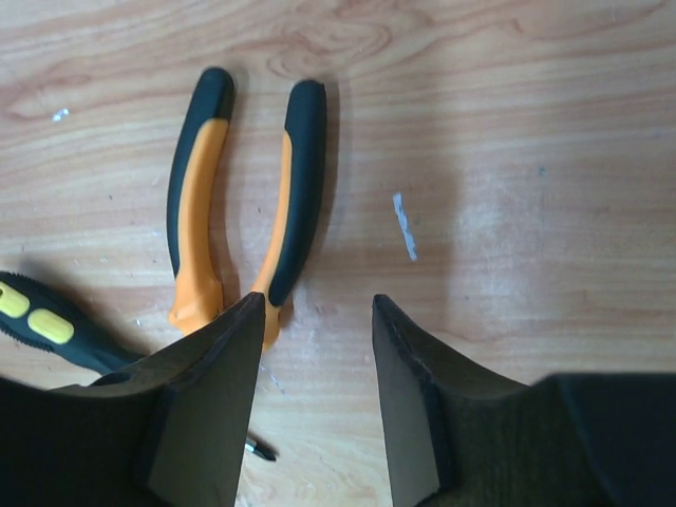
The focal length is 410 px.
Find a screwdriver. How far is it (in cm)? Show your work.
Pixel: (38, 317)
Edge pixels: (54, 351), (76, 306)
Apparent span = √((76 - 54)² + (351 - 306)²) = 50 px
Physical span ≈ 2.1 cm
Distance = focal length · physical span / apparent span = 410 · 2.1 / 50 = 17.2 cm
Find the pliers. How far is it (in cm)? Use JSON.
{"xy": [198, 301], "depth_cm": 16.0}
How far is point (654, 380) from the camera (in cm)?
3.4
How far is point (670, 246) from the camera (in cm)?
13.8
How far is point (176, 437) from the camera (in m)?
0.066
